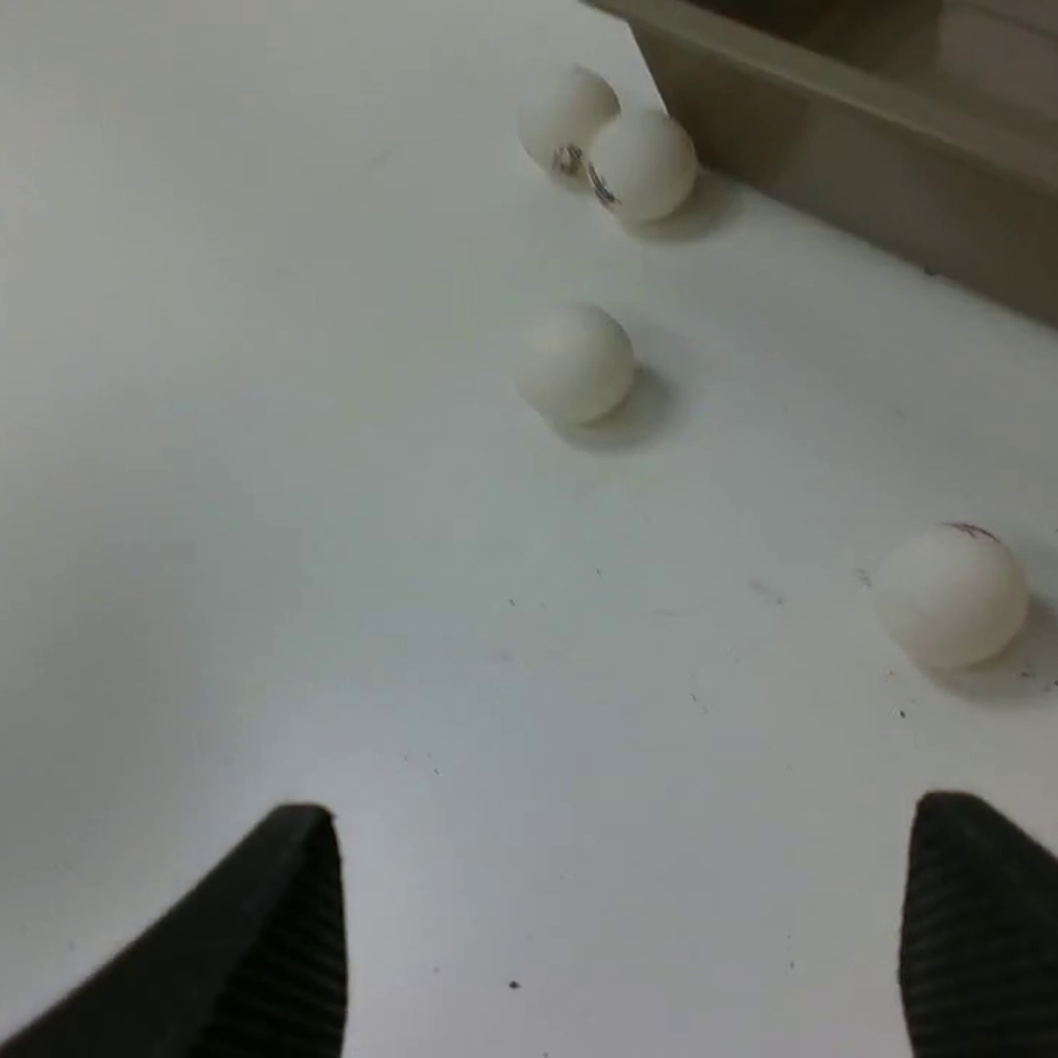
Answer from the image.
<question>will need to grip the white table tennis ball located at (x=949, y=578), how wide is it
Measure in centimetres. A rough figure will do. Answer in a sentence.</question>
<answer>Side to side, the width of the white table tennis ball located at (x=949, y=578) is about 4 centimetres.</answer>
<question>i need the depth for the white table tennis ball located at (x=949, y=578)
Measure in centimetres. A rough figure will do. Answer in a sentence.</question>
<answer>Relative to the camera, the white table tennis ball located at (x=949, y=578) sits at a depth of 35 centimetres.</answer>
